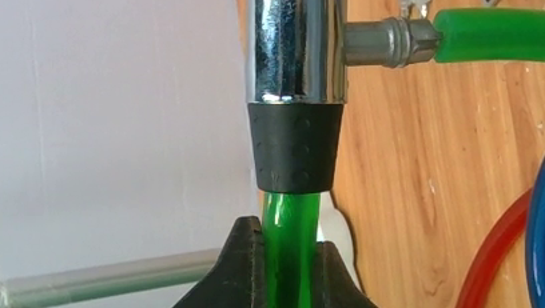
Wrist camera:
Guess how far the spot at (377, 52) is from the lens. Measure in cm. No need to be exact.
approximately 12 cm

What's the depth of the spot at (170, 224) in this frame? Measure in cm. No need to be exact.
approximately 66 cm

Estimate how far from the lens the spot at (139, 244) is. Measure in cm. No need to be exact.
approximately 65 cm

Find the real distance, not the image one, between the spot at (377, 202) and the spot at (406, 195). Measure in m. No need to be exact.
approximately 0.04 m

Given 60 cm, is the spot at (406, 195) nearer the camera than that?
yes

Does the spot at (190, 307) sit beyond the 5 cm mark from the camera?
yes

